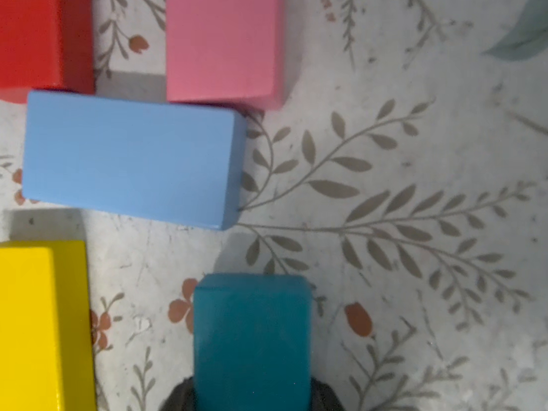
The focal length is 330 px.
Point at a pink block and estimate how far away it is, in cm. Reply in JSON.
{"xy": [223, 6], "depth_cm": 8.1}
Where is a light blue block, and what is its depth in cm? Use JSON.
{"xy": [128, 159], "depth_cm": 8.8}
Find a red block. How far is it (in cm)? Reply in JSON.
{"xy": [25, 6], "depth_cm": 9.2}
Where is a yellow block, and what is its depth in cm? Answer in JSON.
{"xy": [31, 350], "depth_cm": 9.8}
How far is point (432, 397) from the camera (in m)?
0.091
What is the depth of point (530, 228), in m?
0.084
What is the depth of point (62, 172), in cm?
9.2
